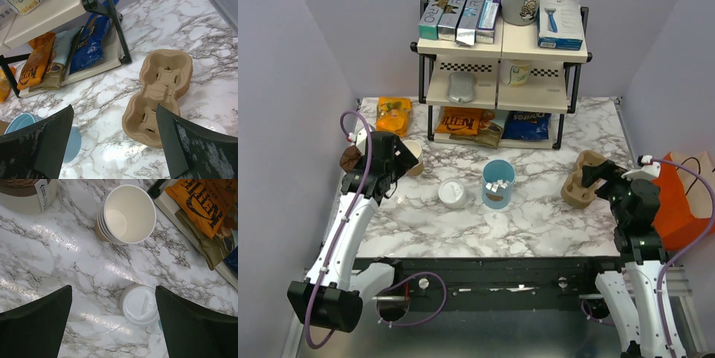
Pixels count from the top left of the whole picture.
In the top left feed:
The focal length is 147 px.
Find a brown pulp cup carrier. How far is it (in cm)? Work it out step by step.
Position in the image: (128, 119)
Endpoints: (141, 143), (176, 50)
Size in pixels = √((176 - 141)² + (143 - 50)²) = 99 px
Actual size ≈ 21.4 cm
Depth = focal length · actual size / size in pixels = 147 · 21.4 / 99 = 31.8 cm
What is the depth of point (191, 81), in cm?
36.8
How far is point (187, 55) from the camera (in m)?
0.312
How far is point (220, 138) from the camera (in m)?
0.064
